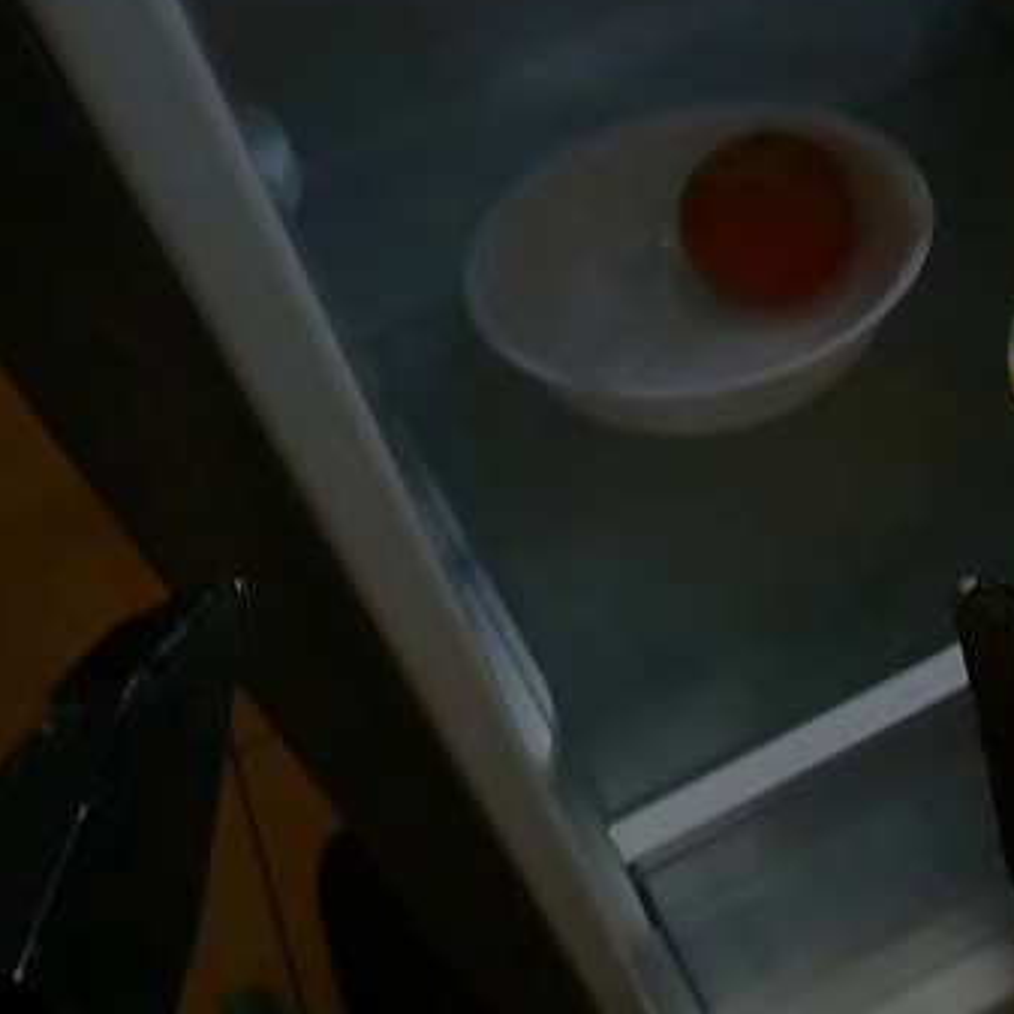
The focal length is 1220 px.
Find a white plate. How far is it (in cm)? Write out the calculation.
Pixel: (588, 299)
Endpoints: (467, 269), (919, 269)
Apparent size = 919 − 467 = 452 px
Real size ≈ 15.3 cm
Depth = focal length × real size ÷ apparent size = 1220 × 15.3 ÷ 452 = 41.3 cm
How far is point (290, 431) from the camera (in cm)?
17.4
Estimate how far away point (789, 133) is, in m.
0.448
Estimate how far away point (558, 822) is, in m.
0.268
